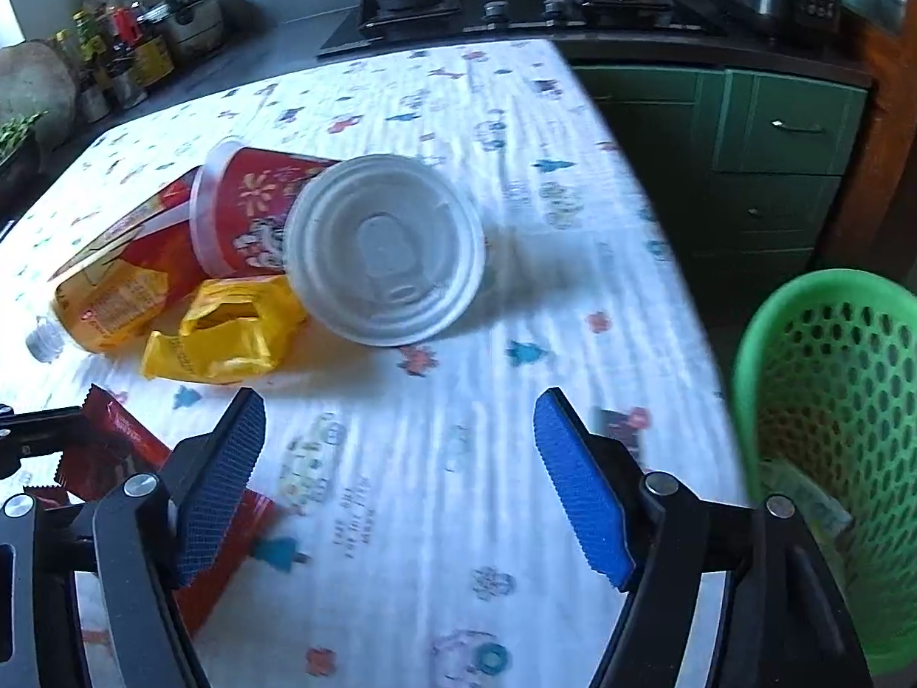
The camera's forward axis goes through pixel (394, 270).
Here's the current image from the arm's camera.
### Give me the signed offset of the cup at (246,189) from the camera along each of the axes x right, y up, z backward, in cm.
(-8.0, 4.8, -23.5)

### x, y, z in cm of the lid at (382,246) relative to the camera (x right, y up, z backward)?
(-0.6, 1.6, -22.9)

